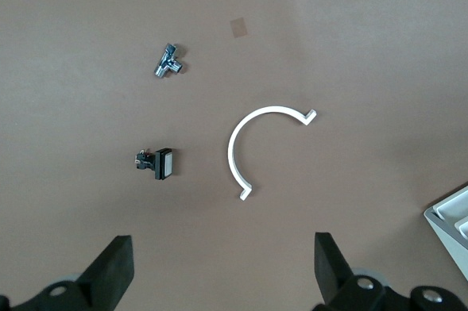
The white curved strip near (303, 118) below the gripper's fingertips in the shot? no
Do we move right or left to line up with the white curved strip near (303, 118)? right
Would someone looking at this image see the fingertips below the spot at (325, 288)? no
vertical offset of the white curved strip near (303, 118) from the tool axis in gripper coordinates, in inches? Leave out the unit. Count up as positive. 1.6
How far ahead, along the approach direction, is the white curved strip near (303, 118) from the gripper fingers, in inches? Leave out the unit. 14.0
